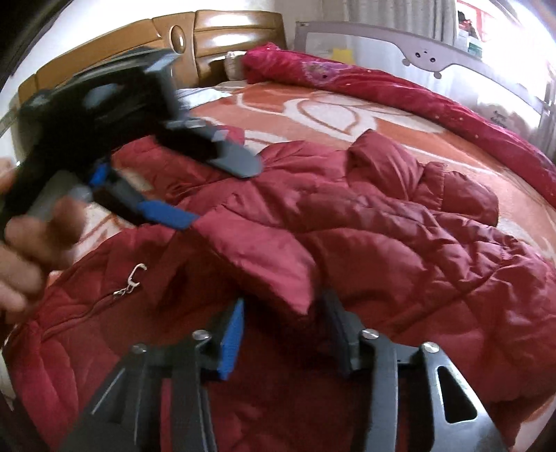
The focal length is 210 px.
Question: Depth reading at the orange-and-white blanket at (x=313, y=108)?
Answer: Its depth is about 0.541 metres.

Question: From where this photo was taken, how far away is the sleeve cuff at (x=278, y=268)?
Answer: About 0.120 metres from the camera.

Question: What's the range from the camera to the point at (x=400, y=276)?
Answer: Roughly 0.106 metres from the viewpoint.

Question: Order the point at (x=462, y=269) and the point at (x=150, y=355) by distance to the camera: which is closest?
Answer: The point at (x=150, y=355).

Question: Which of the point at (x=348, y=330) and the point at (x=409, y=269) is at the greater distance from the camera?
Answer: That would be the point at (x=409, y=269).

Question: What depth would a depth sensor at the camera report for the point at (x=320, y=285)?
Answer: Looks like 0.124 metres.

